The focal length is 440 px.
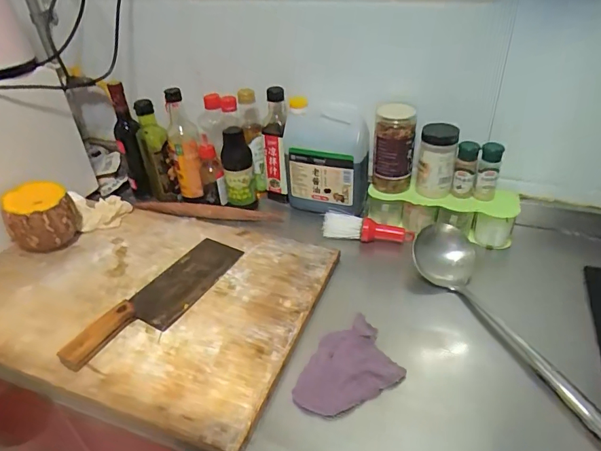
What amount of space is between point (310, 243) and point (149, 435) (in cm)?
40.9

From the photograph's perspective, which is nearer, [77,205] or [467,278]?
[467,278]

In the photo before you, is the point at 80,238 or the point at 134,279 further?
the point at 80,238

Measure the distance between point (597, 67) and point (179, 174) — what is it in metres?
0.772

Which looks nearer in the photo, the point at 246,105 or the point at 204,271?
the point at 204,271

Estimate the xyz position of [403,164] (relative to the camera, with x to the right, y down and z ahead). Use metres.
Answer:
(0.187, -0.111, 0.794)

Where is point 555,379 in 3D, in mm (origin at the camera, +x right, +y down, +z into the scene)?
(333, 201, 569)

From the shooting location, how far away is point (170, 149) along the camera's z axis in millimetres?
912

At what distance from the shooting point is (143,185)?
0.977 m

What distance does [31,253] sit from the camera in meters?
0.824

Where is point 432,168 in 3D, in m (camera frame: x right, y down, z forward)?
(0.239, -0.104, 0.789)

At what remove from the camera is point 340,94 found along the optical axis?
105.9cm

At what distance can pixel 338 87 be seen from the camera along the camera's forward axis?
1.034 metres

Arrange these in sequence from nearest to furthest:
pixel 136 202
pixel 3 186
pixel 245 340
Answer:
1. pixel 245 340
2. pixel 3 186
3. pixel 136 202

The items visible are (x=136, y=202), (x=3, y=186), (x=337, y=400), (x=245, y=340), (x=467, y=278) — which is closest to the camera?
(x=337, y=400)

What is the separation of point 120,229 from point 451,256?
0.632 m

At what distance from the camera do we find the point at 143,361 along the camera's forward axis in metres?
0.629

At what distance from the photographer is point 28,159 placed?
0.841 m

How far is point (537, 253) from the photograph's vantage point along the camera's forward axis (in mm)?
790

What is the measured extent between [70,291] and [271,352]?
14.91 inches

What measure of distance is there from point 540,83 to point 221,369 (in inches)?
27.98

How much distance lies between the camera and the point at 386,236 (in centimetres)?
83.5

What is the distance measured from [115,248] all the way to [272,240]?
0.302 meters
